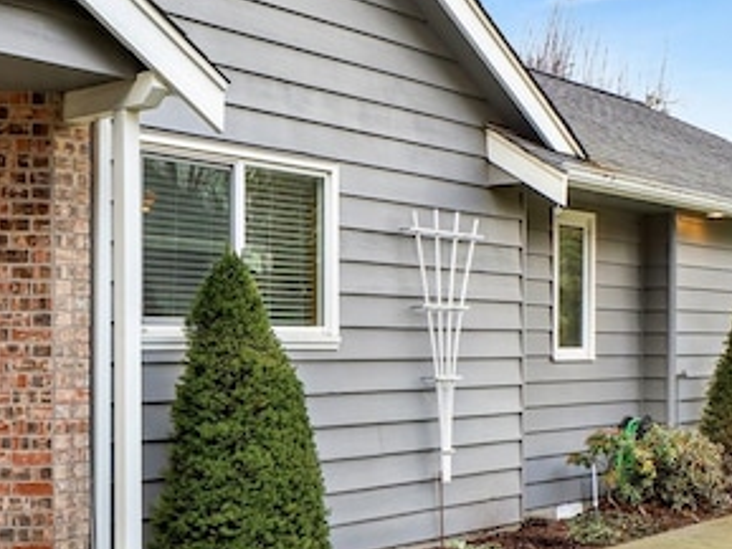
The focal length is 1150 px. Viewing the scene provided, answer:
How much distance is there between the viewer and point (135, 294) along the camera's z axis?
200 inches

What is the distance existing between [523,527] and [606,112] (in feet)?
18.1

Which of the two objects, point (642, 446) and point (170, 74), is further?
point (642, 446)

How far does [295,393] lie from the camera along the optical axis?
5.80 m

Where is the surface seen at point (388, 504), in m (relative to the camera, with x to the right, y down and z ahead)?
(0.14, 1.45, 7.39)

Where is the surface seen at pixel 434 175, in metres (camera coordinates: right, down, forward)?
(0.46, -0.68, 7.87)

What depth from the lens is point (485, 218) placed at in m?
8.32

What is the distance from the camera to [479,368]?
324 inches

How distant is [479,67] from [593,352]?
10.7ft

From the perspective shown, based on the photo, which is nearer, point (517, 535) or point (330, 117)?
point (330, 117)

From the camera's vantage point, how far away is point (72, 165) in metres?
5.39

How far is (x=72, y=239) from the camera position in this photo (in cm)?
540

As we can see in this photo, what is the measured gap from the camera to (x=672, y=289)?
35.3 feet

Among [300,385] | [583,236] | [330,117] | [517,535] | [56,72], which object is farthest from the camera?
[583,236]

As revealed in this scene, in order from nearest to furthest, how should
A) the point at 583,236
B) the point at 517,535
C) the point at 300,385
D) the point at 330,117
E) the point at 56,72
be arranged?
the point at 56,72 → the point at 300,385 → the point at 330,117 → the point at 517,535 → the point at 583,236

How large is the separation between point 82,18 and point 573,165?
4755 mm

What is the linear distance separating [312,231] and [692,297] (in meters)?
5.41

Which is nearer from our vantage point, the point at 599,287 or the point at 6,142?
the point at 6,142

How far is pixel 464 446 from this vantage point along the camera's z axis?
26.4ft

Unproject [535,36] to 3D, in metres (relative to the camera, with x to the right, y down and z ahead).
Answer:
(4.01, -5.65, 27.34)

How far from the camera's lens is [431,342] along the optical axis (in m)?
7.72

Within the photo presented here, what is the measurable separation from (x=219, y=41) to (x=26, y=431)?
240cm

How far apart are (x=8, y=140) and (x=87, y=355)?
1077 millimetres
